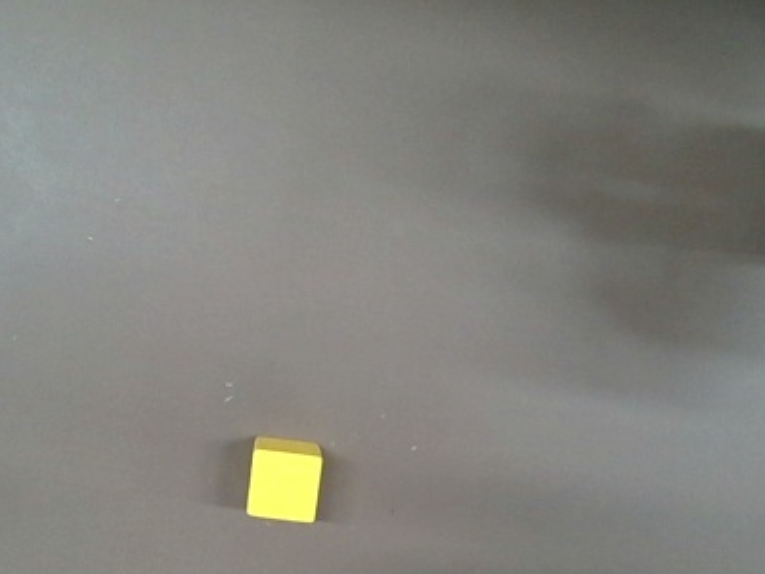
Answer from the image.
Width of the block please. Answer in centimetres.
approximately 5.2 cm
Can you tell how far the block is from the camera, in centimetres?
approximately 52.8 cm
